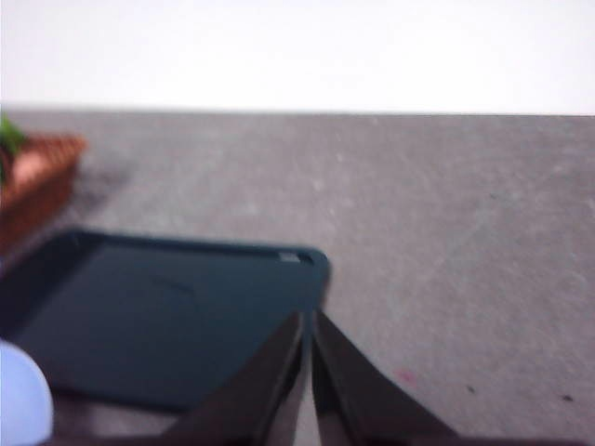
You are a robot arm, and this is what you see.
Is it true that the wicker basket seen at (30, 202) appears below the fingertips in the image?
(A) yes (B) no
B
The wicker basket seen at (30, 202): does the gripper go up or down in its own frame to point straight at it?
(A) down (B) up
A
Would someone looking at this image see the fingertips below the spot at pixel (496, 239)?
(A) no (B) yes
B
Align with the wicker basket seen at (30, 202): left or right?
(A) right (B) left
B
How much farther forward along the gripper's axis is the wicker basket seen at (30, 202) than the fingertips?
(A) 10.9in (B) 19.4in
A
